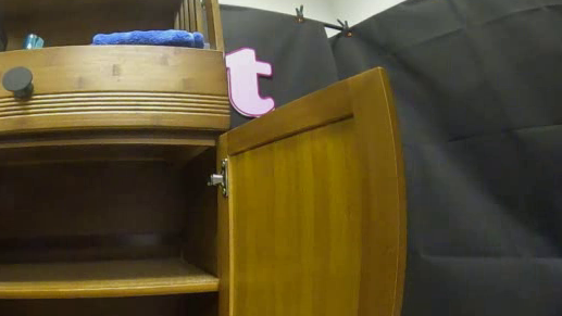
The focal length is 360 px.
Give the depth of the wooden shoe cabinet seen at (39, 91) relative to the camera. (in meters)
0.129 meters

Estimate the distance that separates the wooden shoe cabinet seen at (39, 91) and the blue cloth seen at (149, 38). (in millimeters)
70 millimeters

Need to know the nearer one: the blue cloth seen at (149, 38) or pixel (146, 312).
the blue cloth seen at (149, 38)

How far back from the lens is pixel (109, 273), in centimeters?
17.3 centimeters

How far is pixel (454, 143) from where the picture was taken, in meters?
0.374 meters

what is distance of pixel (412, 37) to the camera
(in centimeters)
42.7 centimeters

